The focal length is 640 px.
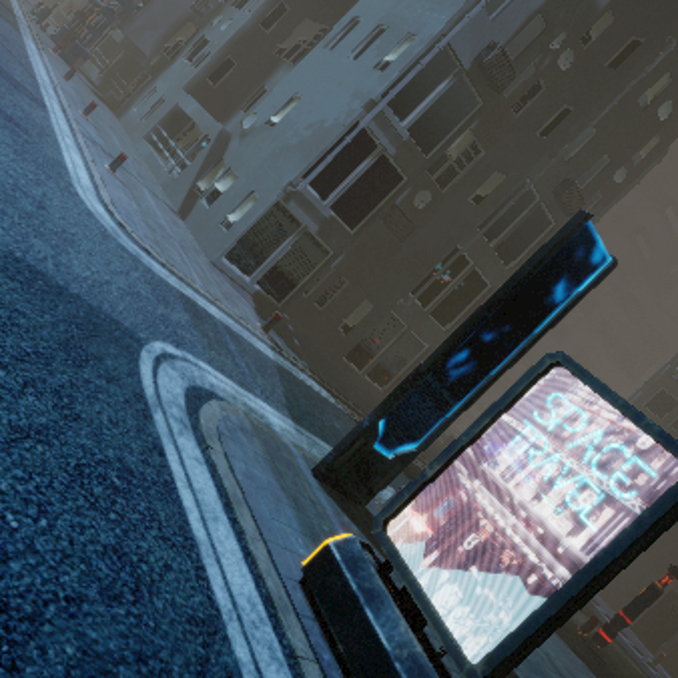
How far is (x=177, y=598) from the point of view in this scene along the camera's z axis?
4.86m

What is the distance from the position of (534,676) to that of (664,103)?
18120 mm

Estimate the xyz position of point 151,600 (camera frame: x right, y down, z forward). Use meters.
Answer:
(-1.32, 1.78, 4.59)

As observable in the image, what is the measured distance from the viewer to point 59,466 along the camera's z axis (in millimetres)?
4793

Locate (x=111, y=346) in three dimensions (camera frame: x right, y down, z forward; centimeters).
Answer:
(-267, 5, 729)

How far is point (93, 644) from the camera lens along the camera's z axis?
3.85 metres

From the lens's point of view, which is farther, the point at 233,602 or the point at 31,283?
the point at 31,283

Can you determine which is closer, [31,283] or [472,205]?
[31,283]

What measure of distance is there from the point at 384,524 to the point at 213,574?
1.87 m

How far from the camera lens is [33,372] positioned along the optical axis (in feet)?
17.9

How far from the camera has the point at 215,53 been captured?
23.7 m

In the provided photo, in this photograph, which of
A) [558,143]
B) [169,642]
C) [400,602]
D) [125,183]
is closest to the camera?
[169,642]

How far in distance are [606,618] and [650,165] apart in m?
17.5

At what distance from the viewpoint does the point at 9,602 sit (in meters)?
3.54

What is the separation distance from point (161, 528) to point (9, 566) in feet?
5.66

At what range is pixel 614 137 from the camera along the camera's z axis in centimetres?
2126

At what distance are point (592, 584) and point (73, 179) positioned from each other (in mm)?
10755

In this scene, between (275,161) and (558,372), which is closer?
(558,372)

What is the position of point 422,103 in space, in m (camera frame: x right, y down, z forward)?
(2.24, -6.53, 17.23)

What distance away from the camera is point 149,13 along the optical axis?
2696 cm

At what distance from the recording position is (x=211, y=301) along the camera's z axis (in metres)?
13.5

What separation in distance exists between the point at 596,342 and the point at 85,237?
175ft

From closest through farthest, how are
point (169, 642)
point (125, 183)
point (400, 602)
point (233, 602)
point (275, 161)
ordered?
point (169, 642), point (233, 602), point (400, 602), point (125, 183), point (275, 161)
